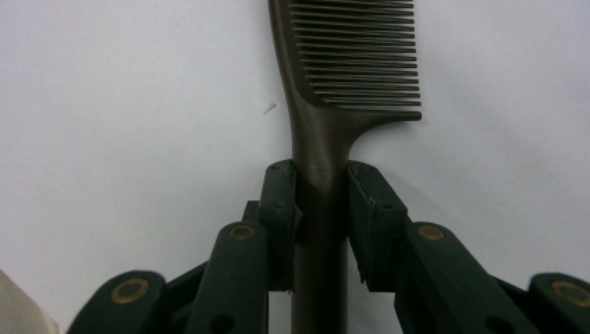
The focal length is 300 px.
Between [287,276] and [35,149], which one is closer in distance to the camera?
[287,276]

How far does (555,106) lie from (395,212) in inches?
3.48

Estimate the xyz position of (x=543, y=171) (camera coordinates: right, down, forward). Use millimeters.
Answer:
(91, 2, 110)

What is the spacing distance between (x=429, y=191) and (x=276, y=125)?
0.062 m

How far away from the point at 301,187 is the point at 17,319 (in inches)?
5.10

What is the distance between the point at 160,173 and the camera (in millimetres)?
116

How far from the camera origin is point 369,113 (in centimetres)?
8.6

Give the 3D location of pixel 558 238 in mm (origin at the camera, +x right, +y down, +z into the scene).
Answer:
(97, 26, 110)

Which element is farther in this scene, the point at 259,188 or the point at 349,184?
the point at 259,188

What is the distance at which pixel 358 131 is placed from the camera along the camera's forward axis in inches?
3.41

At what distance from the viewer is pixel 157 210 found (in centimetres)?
11.7

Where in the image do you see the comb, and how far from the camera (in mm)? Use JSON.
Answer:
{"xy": [327, 139], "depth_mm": 86}

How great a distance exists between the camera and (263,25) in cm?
11.3

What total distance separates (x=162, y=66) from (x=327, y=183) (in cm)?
7.9

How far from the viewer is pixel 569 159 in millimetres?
109

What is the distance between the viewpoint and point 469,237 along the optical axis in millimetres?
112

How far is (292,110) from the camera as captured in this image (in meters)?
0.087

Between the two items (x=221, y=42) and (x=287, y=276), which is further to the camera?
(x=221, y=42)
